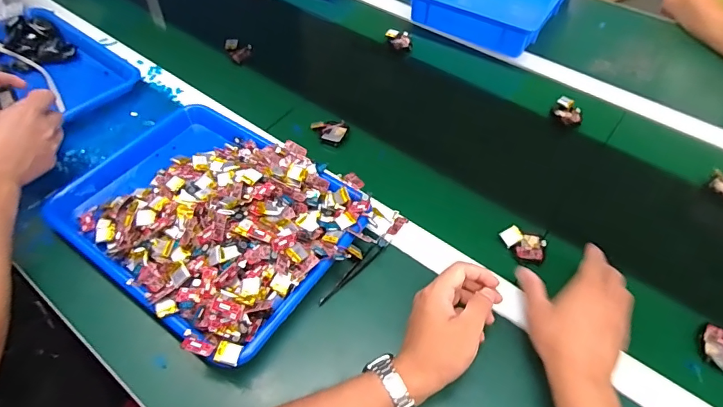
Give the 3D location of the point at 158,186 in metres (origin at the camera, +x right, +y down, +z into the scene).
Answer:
(-0.244, -0.020, 0.534)

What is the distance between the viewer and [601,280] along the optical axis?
0.429 meters

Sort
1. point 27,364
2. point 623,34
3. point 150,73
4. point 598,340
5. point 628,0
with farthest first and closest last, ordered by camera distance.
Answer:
1. point 628,0
2. point 623,34
3. point 150,73
4. point 27,364
5. point 598,340

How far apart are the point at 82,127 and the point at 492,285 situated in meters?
0.607

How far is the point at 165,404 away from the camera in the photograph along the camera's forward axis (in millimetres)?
437

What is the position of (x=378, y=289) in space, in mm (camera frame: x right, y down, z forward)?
(19, 98, 504)

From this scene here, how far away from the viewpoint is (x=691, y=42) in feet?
2.731

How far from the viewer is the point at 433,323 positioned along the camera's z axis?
0.401 meters

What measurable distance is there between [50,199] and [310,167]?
0.314 meters

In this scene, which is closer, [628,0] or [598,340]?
[598,340]

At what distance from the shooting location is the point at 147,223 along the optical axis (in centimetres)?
51.0

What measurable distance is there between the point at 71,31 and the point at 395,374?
0.774 m

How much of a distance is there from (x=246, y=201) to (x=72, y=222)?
0.735 ft

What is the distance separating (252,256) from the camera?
0.459 m

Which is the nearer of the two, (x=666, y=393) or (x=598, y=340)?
(x=598, y=340)

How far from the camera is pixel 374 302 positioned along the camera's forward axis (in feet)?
1.624

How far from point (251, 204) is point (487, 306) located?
0.274 m

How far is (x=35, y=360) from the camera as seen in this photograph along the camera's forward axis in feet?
1.830

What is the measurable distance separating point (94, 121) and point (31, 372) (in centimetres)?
34.5

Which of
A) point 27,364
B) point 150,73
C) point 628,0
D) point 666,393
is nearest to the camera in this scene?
point 666,393

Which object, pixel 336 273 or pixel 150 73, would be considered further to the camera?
pixel 150 73

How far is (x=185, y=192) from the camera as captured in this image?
20.38 inches

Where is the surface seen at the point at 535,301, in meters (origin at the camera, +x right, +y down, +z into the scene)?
(0.172, 0.097, 0.438)
